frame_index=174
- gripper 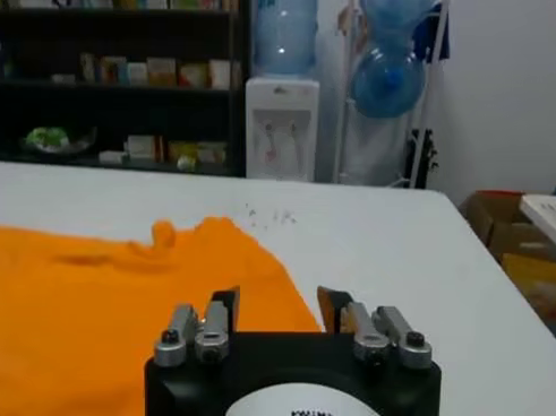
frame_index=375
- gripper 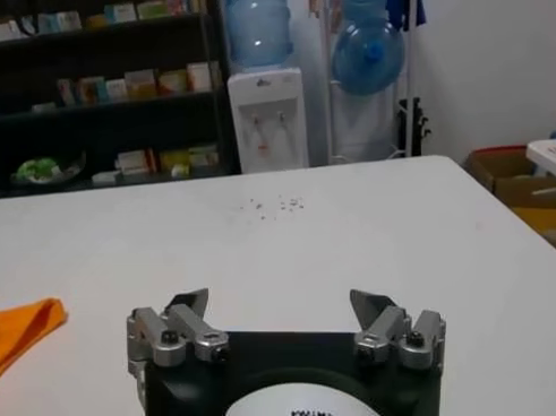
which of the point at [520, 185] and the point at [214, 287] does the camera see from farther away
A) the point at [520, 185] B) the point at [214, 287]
A
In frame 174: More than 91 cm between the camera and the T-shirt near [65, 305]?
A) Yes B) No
B
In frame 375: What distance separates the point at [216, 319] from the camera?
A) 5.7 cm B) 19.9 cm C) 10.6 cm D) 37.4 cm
D
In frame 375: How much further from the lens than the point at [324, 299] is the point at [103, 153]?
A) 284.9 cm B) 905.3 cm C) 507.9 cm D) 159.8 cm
D
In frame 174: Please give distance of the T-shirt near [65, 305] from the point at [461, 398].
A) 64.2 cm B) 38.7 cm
B
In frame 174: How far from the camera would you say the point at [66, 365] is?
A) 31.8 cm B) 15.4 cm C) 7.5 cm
A
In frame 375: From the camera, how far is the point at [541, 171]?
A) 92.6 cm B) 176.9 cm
B
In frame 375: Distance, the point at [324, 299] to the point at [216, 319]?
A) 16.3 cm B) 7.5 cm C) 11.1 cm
C
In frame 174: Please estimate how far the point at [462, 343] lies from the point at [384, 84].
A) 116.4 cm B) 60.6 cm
A
